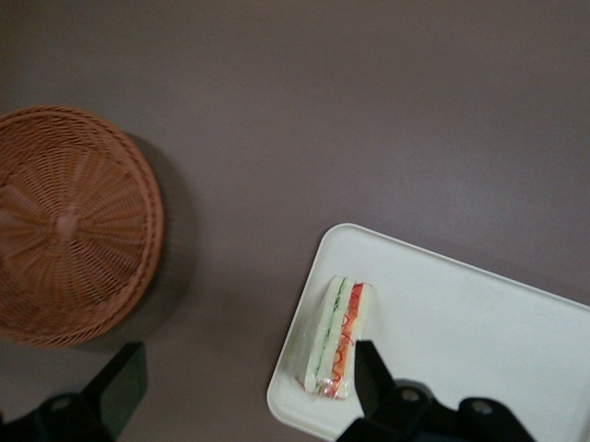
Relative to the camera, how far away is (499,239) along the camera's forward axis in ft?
1.439

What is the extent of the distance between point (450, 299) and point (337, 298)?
0.141 m

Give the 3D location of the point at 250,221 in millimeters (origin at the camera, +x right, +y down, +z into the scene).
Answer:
(-62, -6, 467)

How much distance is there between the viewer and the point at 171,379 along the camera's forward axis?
1.553 ft

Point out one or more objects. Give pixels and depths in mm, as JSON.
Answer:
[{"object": "basket", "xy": [74, 226], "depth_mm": 474}, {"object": "sandwich", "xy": [333, 337], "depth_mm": 403}]

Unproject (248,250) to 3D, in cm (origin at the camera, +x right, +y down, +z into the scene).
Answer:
(-6.4, 3.3, 46.7)

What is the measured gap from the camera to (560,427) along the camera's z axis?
0.429 metres

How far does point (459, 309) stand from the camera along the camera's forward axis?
441 millimetres

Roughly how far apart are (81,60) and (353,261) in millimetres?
460

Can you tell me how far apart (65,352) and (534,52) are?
72.1 centimetres

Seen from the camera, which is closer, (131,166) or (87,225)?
(131,166)

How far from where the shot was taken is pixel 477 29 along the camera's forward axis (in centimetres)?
44.4

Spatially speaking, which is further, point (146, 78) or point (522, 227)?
point (146, 78)

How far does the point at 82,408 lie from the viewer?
0.104 m

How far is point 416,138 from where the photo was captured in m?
0.449

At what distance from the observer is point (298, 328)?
1.507 ft

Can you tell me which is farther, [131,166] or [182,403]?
[182,403]

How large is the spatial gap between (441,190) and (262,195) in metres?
0.226
